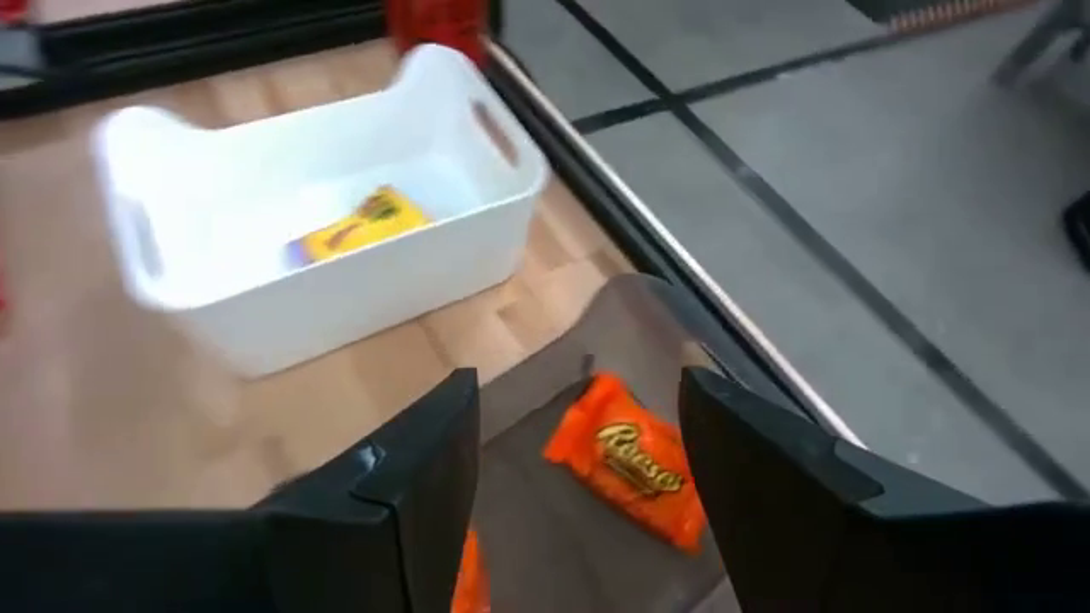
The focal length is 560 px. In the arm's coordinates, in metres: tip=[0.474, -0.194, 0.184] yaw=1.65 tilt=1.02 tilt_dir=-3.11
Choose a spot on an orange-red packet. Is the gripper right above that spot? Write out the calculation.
Orange-red packet: at (615, 443)
Spot straight below the gripper: (529, 583)
Error right in the picture ≈ 0.039 m
Error up in the picture ≈ 0.058 m
Picture right, in the arm's axes = (cos(yaw), sin(yaw)) = (cos(1.65), sin(1.65)) = (-0.079, 0.997)
Picture up, in the arm's axes = (-sin(yaw), cos(yaw)) = (-0.997, -0.079)
Move = error right × picture right + error up × picture up = 0.039 × (-0.079, 0.997) + 0.058 × (-0.997, -0.079) = (-0.061, 0.034) m
New position = tip + move = (0.474, -0.194) + (-0.061, 0.034) = (0.413, -0.160) m
Length of the move = √((-0.061)² + 0.034²) = 0.070 m
Lined up (within 0.02 m)? 0.070 ≥ 0.02, so no
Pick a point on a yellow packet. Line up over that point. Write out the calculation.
Yellow packet: at (387, 215)
Spot straight below the gripper: (529, 583)
Error right in the picture ≈ -0.093 m
Error up in the picture ≈ 0.195 m
Picture right, in the arm's axes = (cos(yaw), sin(yaw)) = (cos(1.65), sin(1.65)) = (-0.079, 0.997)
Picture up, in the arm's axes = (-sin(yaw), cos(yaw)) = (-0.997, -0.079)
Move = error right × picture right + error up × picture up = -0.093 × (-0.079, 0.997) + 0.195 × (-0.997, -0.079) = (-0.187, -0.108) m
New position = tip + move = (0.474, -0.194) + (-0.187, -0.108) = (0.287, -0.302) m
Length of the move = √((-0.187)² + (-0.108)²) = 0.216 m
Lined up to begin with (within 0.02 m)? 0.216 ≥ 0.02, so no
